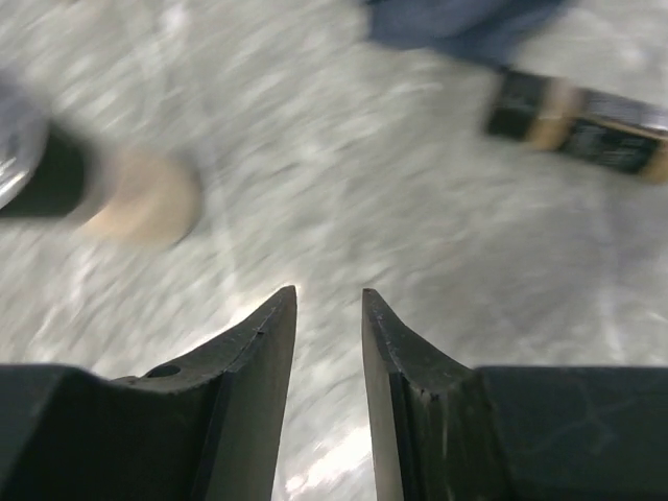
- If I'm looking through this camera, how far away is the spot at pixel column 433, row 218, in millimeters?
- ~252 mm
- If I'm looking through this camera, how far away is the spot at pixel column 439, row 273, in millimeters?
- ~249 mm
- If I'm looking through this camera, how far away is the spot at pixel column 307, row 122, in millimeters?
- ~267 mm
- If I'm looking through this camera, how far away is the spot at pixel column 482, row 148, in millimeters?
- ~252 mm
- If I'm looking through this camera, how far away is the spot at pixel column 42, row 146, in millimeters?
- ~150 mm
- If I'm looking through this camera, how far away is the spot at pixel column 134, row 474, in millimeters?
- ~44 mm
